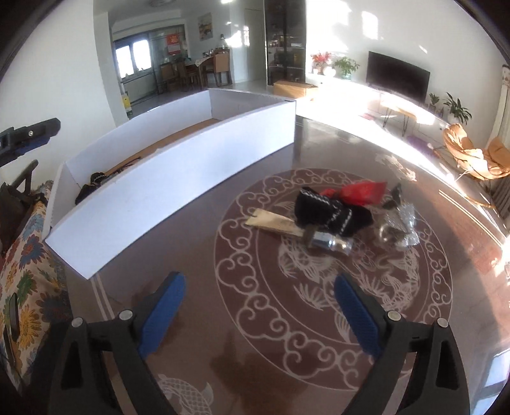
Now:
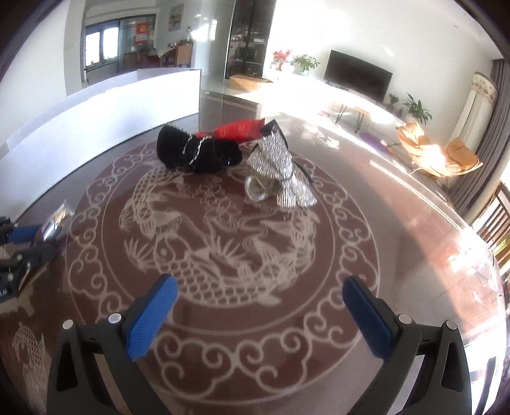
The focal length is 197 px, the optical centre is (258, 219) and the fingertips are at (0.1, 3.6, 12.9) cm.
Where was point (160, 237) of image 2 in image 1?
[325, 280]
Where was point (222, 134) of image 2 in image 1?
[347, 193]
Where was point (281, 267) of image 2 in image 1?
[404, 293]
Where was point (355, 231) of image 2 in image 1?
[439, 261]
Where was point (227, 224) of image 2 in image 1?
[369, 265]
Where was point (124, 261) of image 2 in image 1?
[301, 304]
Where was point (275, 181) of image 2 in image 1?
[400, 232]
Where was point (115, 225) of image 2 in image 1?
[277, 272]
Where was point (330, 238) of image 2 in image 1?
[426, 268]
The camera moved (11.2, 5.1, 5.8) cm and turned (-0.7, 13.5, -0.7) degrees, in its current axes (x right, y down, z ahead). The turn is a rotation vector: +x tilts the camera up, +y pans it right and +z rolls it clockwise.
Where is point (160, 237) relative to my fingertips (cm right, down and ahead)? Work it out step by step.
Same point in image 1: (325, 280)
Lens distortion: too large to triangulate
Depth by eye ≈ 15.9 cm
Right of the camera ≈ -8.7 cm
Down from the camera ≈ 1.6 cm
From the fingertips = (right, down, depth) - fingertips = (-8.7, 1.6, 15.9) - (0.1, 3.6, 12.9) = (-8.8, -2.0, 3.0) cm
If I closed now, would that point be between the fingertips? no
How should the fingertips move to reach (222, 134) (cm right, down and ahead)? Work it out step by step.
Same point in image 1: (347, 193)
Lens distortion: too large to triangulate
Depth by eye ≈ 21.8 cm
Right of the camera ≈ -4.3 cm
Down from the camera ≈ -10.1 cm
From the fingertips = (right, down, depth) - fingertips = (-4.3, -10.1, 21.8) - (0.1, 3.6, 12.9) = (-4.4, -13.7, 8.9) cm
If I closed now, would that point be between the fingertips? no
